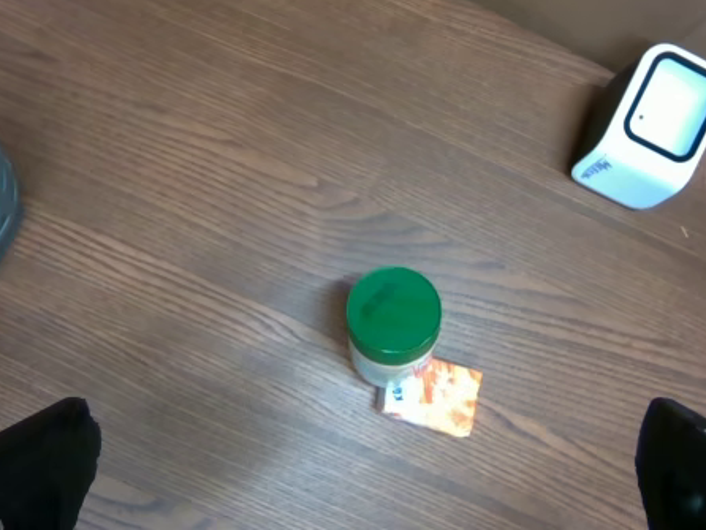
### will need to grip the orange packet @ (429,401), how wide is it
I'd put it at 2.7 inches.

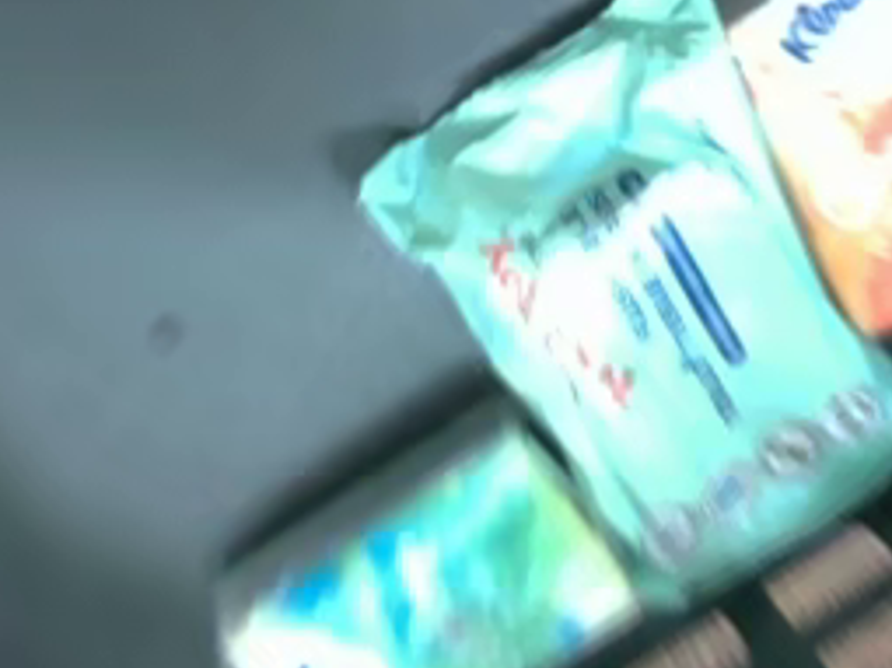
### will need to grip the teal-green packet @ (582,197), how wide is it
I'd put it at 2.6 inches.

